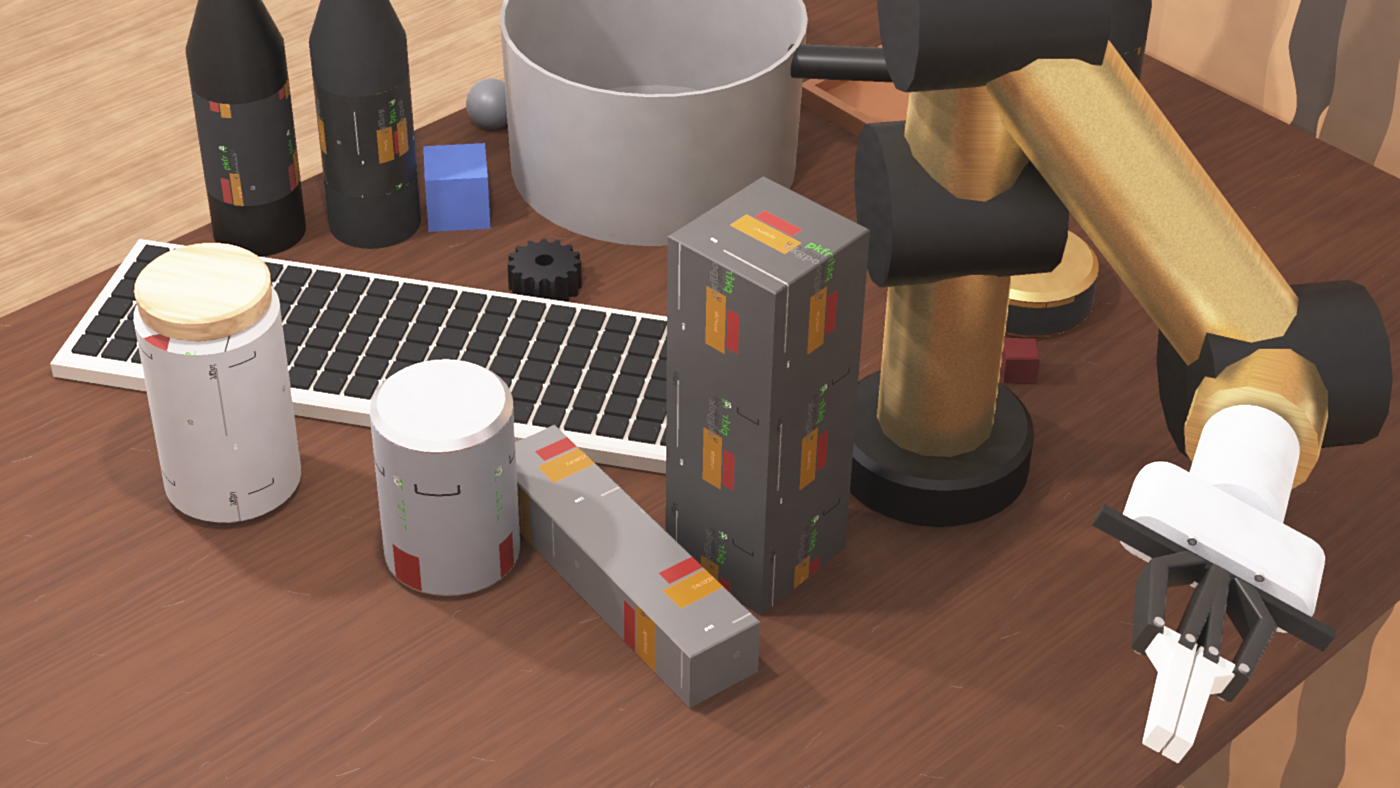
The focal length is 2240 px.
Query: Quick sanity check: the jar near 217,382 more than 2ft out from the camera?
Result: yes
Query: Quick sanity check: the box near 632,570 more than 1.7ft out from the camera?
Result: yes
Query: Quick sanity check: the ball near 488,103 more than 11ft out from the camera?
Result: no
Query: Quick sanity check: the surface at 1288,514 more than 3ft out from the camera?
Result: yes
